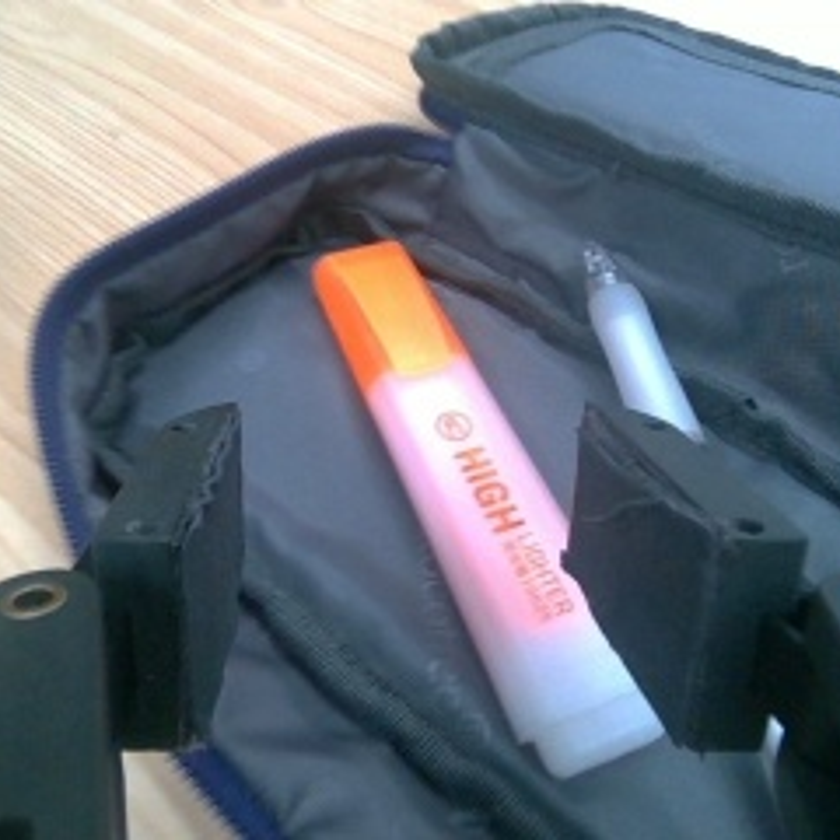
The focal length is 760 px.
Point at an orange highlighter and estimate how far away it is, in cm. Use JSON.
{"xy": [491, 519], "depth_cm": 14.0}
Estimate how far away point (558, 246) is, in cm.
18.3
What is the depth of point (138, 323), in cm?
17.6
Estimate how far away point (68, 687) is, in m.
0.057
